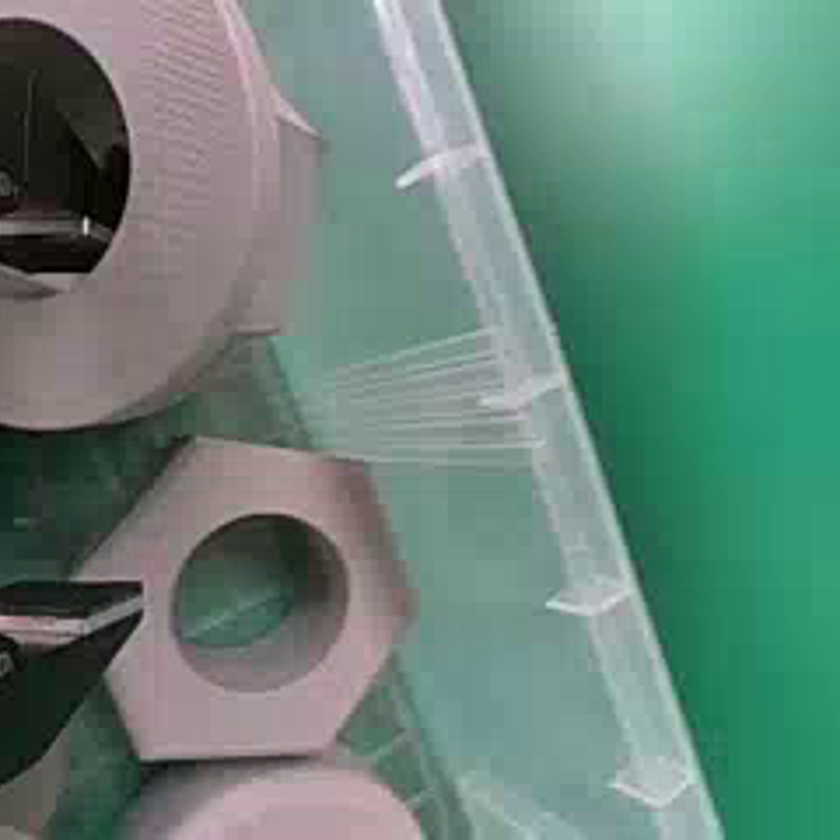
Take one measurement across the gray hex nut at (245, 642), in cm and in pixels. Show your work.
Actual size ≈ 8.6 cm
Opposite edges: (245, 446), (245, 757)
Apparent size = 757 - 446 = 311 px
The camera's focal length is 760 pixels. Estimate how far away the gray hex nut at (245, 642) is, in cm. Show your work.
Distance = focal length × actual size / apparent size = 760 × 8.6 / 311 = 21.0 cm
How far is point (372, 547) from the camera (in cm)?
22.6
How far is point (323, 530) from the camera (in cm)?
22.0
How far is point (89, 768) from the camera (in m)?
0.235
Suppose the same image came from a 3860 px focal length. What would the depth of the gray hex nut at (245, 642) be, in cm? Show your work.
Distance = focal length × actual size / apparent size = 3860 × 8.6 / 311 = 106.7 cm
